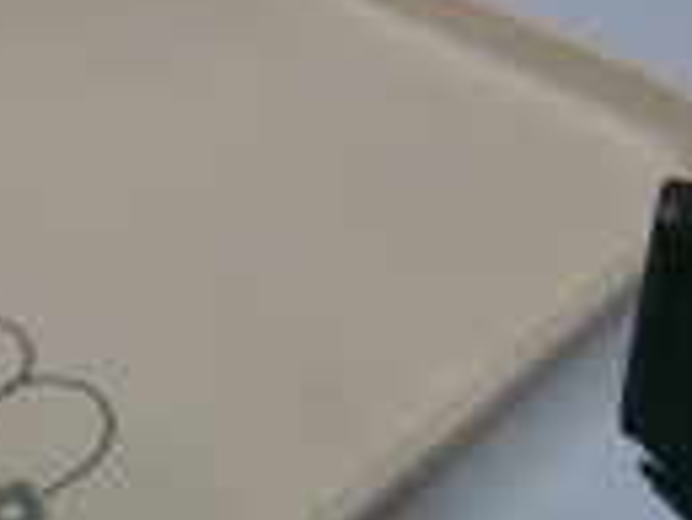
What's the 3D distance the spot at pixel (120, 335) to the spot at pixel (614, 142)?
132 mm or so.
What's the distance from my viewpoint to the spot at pixel (313, 490)?
Maybe 203 mm.
how about the spot at pixel (93, 29), is it farther than 100 mm from the camera
True or false?
true
Need to know how much deeper the spot at pixel (297, 206) is than the spot at pixel (120, 335).
It's 37 mm farther away.
What depth does the camera see the spot at pixel (506, 415) at?
Roughly 228 mm from the viewpoint.
